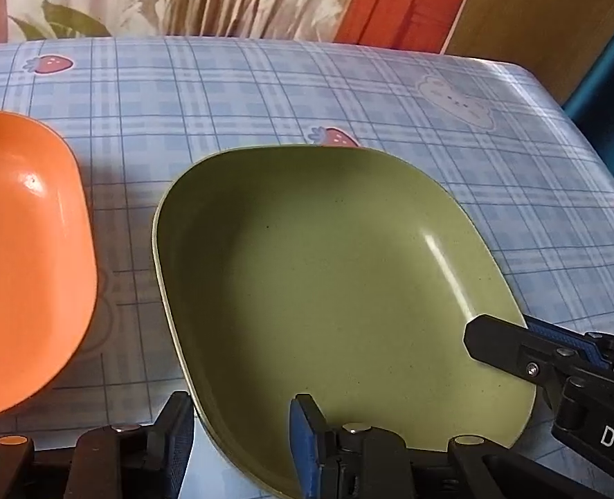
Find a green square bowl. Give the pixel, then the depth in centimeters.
x=339, y=298, 21.3 cm
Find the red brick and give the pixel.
Can't see any red brick
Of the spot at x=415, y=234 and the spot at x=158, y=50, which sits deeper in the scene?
The spot at x=158, y=50
